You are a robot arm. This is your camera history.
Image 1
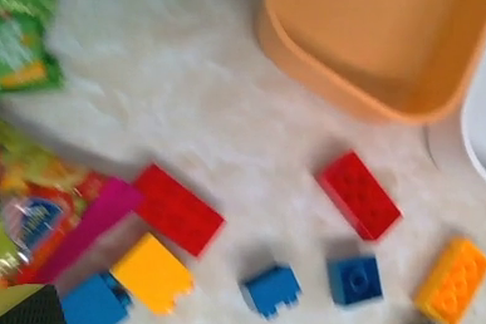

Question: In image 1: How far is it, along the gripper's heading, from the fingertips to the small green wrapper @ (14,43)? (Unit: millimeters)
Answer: 227mm.

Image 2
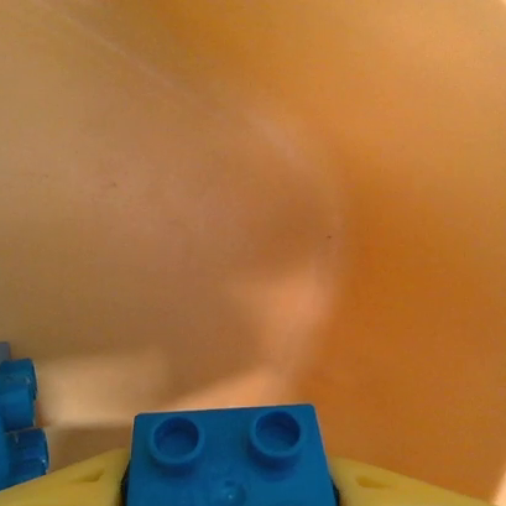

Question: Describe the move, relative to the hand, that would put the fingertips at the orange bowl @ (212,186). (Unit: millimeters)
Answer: 5mm to the left, 44mm up, 53mm forward.

